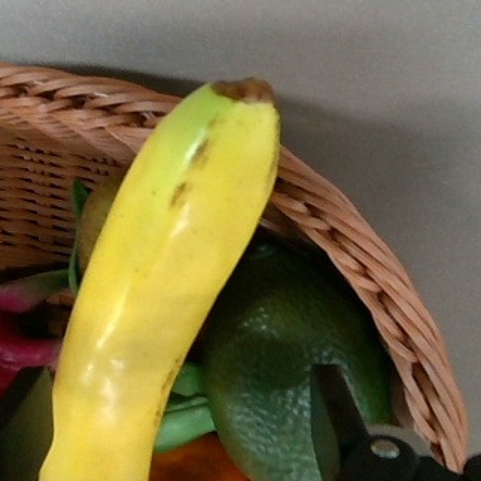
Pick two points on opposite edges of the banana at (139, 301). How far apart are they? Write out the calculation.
Real span ≈ 3.8 cm
Edges: (82, 279), (200, 324)
Apparent span = sqrt((200 - 82)^2 + (324 - 279)^2) = 126 px
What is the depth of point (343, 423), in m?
0.122
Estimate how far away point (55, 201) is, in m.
0.278
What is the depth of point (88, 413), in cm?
16.8
